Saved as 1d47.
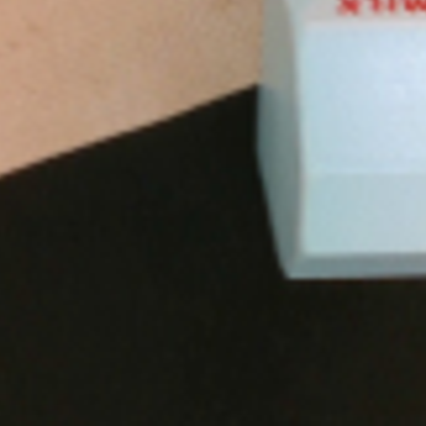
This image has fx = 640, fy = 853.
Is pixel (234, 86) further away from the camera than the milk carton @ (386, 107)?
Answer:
Yes
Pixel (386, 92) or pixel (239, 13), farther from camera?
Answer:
pixel (239, 13)
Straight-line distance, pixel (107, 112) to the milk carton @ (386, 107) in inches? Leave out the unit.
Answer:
3.5
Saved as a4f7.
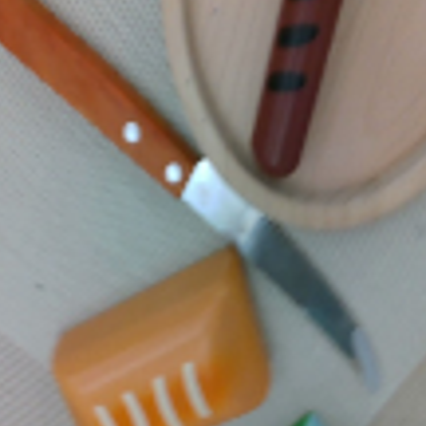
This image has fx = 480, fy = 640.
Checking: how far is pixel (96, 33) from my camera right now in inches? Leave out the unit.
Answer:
7.2
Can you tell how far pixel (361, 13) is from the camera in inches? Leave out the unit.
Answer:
7.0
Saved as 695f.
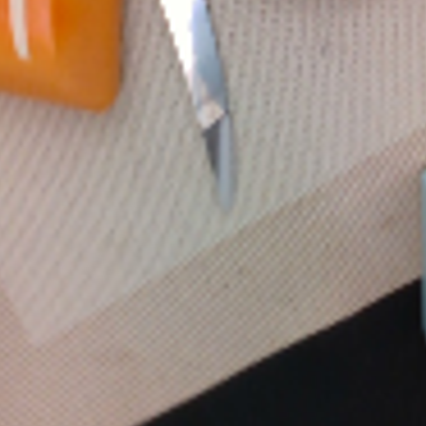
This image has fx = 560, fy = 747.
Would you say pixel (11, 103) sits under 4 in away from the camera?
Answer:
No
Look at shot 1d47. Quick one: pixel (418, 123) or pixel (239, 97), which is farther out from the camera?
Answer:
pixel (239, 97)
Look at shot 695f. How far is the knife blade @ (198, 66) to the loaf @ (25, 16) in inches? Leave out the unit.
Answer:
2.3
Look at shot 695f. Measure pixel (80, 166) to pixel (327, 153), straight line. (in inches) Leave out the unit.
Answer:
3.6
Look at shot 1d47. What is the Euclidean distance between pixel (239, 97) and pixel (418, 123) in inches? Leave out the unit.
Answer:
2.5
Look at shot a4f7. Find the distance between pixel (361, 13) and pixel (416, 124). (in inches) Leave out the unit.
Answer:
1.4
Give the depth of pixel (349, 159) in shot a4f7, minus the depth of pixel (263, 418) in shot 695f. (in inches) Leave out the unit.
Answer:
-2.0
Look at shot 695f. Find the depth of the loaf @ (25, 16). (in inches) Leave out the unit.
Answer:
7.0
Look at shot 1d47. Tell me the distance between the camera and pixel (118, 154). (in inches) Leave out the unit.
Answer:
7.8
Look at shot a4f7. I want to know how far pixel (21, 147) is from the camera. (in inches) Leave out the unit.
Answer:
7.7
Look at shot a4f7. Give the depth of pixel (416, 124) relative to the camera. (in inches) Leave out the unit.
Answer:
7.2
